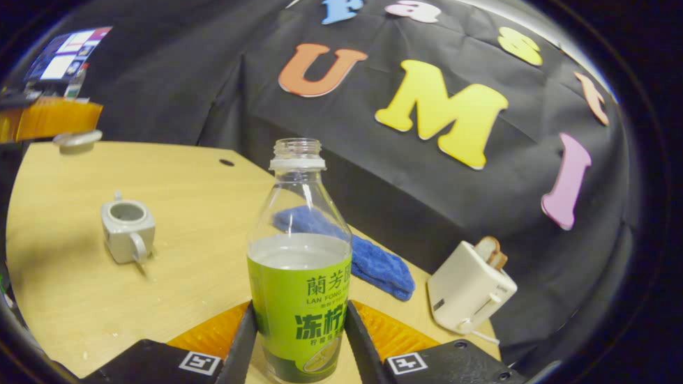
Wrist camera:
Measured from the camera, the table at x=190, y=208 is 366 millimetres away.
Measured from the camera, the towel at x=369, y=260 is 461 millimetres away.
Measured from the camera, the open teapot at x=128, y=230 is 153 millimetres away.
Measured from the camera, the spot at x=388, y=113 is 662 millimetres away.
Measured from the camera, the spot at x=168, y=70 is 606 millimetres away.
